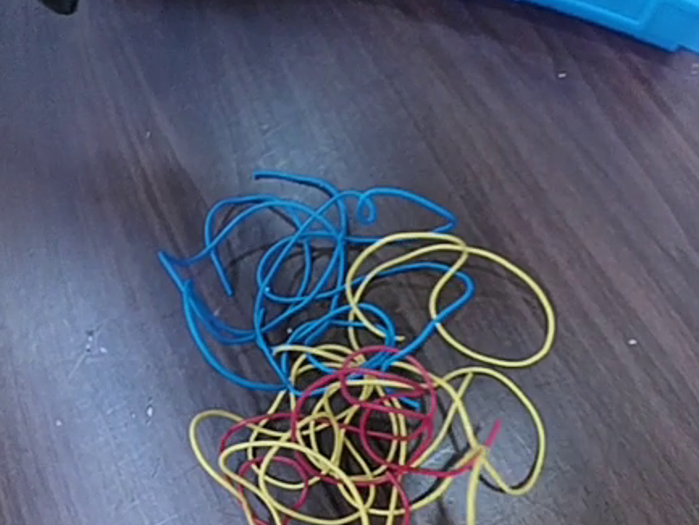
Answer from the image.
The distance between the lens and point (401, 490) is 0.188 meters.
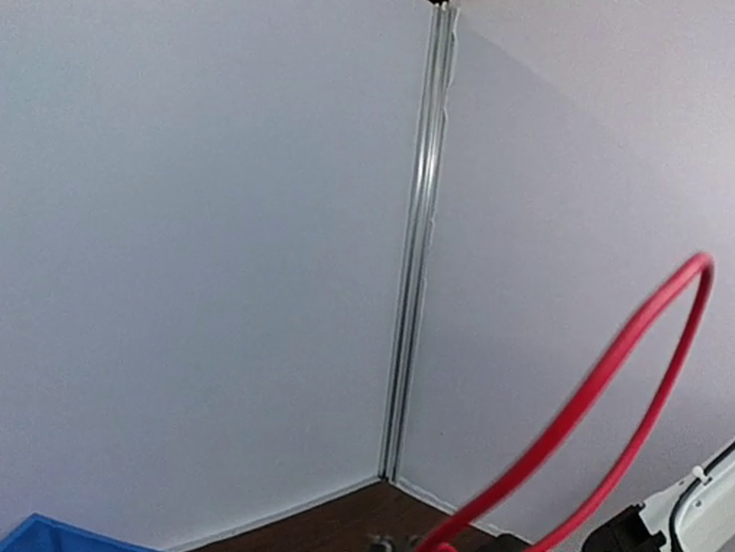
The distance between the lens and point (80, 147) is 0.482 meters.
